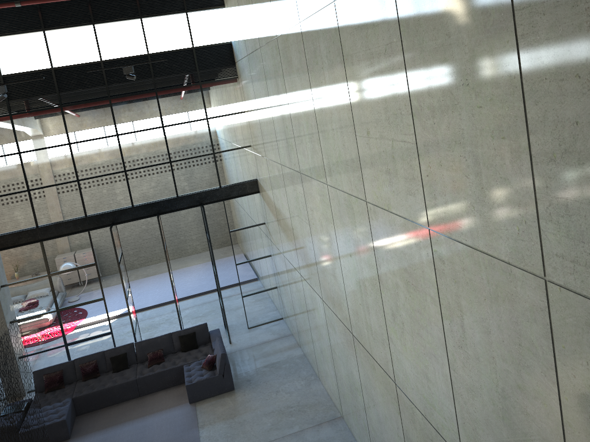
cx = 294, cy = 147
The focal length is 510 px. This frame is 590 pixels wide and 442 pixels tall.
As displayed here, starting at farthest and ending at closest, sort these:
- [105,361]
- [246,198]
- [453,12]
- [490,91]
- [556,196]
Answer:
[246,198] > [105,361] > [453,12] > [490,91] > [556,196]

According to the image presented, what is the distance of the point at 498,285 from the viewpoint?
3644 mm

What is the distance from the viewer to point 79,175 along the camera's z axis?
11.9m

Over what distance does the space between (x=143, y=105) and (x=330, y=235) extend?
6664mm

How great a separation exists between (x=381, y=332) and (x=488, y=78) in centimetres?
401

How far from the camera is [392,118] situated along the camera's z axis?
475 cm

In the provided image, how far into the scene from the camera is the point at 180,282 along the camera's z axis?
57.1 ft

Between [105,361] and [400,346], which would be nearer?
[400,346]

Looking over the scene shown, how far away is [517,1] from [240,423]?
9.20m

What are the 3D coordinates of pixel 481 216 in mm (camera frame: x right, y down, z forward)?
(1355, 505, 3675)

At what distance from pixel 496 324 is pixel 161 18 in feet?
34.7

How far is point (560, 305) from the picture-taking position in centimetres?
305

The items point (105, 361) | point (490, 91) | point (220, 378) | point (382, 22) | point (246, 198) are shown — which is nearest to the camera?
point (490, 91)

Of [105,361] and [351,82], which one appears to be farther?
[105,361]

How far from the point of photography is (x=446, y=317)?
4.51 metres

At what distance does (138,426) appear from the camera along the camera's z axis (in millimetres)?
9914

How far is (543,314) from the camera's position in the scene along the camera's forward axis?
3.23m

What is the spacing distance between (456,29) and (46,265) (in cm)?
1142

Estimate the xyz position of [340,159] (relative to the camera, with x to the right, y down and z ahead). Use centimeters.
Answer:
(58, 15, 643)

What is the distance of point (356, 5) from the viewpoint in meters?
5.04

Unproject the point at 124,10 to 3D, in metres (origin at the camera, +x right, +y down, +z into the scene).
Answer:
(-4.03, -3.22, 11.92)

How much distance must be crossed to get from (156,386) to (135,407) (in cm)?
58

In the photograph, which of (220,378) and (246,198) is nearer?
(220,378)
